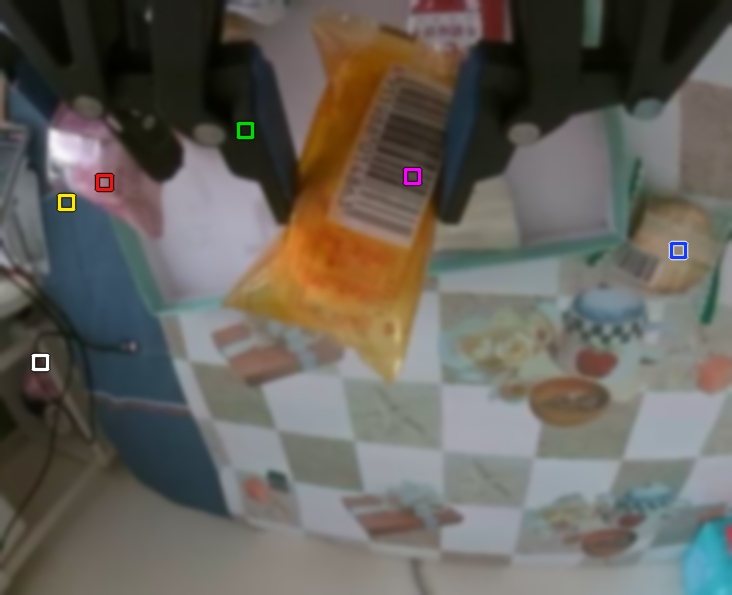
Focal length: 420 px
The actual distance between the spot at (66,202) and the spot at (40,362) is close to 25.2 cm.
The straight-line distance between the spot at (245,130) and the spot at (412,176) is 4.5 cm.
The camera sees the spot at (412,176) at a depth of 10.5 cm.
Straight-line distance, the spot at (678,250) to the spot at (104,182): 25.8 cm.
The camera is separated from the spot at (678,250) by 15.9 cm.
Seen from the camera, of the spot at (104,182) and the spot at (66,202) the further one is the spot at (66,202).
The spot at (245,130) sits 7.9 cm from the camera.
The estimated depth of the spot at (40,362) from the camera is 41.0 cm.
